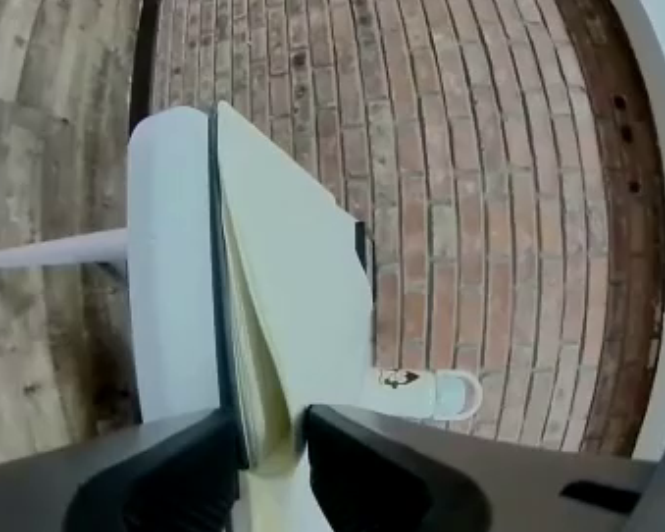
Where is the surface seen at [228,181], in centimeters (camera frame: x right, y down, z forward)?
(-3.4, -2.9, 9.3)

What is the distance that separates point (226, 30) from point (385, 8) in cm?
45.9

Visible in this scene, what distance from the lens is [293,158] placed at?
68.5cm

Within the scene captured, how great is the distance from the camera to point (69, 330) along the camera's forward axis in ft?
1.92

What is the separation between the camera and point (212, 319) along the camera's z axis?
91 mm

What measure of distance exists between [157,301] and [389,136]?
0.65 metres

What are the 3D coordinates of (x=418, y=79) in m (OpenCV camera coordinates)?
(0.208, -0.418, 0.610)

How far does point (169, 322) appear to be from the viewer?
0.09 metres

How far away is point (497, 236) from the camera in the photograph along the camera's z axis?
0.60 meters

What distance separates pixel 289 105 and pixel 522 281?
669 mm

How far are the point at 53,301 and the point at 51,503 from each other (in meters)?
0.84

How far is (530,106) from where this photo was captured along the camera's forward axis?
56.5 centimetres

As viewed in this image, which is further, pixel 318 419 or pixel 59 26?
pixel 59 26

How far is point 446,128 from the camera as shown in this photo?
0.61 metres

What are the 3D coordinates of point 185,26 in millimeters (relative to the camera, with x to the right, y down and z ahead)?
(-447, -795, 729)

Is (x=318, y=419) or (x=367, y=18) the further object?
(x=367, y=18)

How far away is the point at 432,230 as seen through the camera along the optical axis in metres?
0.63

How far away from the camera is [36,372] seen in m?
0.49

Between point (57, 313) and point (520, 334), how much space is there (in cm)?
110.6

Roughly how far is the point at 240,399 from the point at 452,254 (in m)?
0.61

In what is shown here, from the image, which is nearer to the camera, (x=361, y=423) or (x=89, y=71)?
(x=361, y=423)
